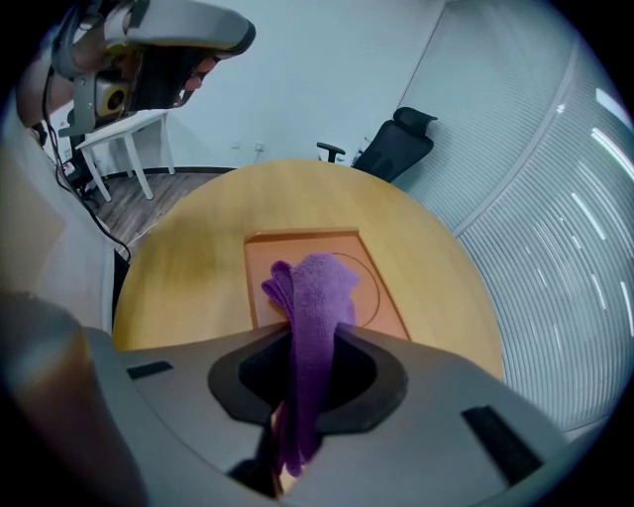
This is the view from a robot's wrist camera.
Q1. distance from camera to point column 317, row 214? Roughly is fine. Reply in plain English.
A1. Point column 317, row 214 sits about 33cm away.

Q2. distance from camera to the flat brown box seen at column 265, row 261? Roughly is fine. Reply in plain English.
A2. The flat brown box seen at column 265, row 261 sits about 15cm away.

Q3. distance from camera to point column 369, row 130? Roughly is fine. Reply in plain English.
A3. Point column 369, row 130 sits about 135cm away.

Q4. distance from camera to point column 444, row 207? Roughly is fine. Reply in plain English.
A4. Point column 444, row 207 sits about 73cm away.

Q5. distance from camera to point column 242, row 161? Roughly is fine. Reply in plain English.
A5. Point column 242, row 161 sits about 151cm away.

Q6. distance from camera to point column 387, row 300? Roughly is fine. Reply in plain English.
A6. Point column 387, row 300 sits about 16cm away.

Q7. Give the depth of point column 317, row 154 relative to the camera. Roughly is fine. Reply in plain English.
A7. It's about 158cm away.

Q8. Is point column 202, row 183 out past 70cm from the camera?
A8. Yes.

